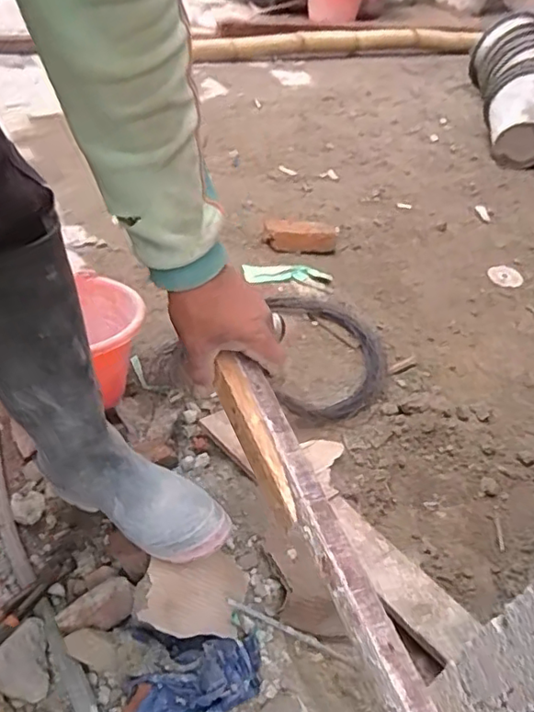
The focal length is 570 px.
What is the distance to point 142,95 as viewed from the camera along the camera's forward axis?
390 millimetres

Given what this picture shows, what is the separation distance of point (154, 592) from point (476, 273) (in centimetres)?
119.5

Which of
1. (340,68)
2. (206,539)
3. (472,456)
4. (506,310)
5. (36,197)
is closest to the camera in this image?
(36,197)

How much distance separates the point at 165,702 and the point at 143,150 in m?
0.459

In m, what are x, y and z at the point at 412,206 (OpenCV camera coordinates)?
(0.393, -0.395, 1.713)

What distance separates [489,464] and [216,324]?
694mm

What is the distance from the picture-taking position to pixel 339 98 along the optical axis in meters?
2.212

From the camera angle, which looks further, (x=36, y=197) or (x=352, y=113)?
(x=352, y=113)

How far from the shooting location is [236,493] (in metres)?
0.810

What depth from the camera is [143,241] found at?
45.8 centimetres

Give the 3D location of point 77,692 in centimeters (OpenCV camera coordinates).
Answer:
(-18.5, 32.9, 50.4)

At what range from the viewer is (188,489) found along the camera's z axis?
2.127 ft

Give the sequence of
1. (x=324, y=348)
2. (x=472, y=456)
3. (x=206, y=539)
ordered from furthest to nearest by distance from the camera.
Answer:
(x=324, y=348) → (x=472, y=456) → (x=206, y=539)

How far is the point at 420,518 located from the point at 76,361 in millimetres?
604

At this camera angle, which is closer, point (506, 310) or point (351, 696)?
point (351, 696)

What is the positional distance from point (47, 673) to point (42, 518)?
238 mm

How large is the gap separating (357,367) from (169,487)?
1.878ft

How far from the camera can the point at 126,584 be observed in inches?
24.32

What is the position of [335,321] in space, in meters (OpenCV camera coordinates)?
(0.138, -0.062, 1.225)

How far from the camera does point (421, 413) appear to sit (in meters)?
1.031

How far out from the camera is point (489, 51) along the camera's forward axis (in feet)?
7.881

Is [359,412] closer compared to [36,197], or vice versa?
[36,197]

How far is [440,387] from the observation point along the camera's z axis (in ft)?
3.663
